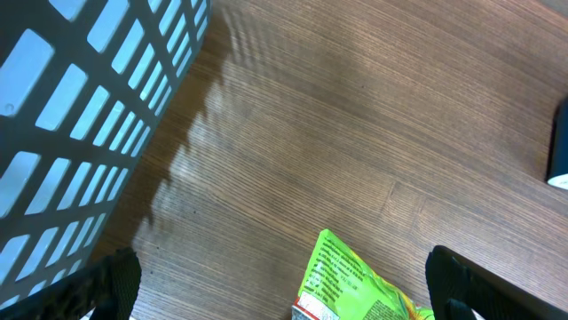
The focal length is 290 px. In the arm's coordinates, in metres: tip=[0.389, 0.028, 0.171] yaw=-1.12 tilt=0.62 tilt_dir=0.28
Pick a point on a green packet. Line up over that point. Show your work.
Green packet: pixel (343, 292)
Where the gripper would land: (261, 226)
Offset right in the image ~ 0.072 m
Offset up in the image ~ -0.056 m
Image right, in the arm's axes = (cos(yaw), sin(yaw)) = (cos(-1.12), sin(-1.12)) = (0.436, -0.900)
Image up, in the arm's axes = (-sin(yaw), cos(yaw)) = (0.900, 0.436)
Move = offset right * image right + offset up * image up = 0.072 * (0.436, -0.900) + (-0.056) * (0.900, 0.436) = (-0.019, -0.089) m
New position = tip + move = (0.389, 0.028) + (-0.019, -0.089) = (0.370, -0.061) m
Distance to move = sqrt((-0.019)**2 + (-0.089)**2) = 0.091 m
Already lined up (within 0.02 m)? 0.091 >= 0.02, so no
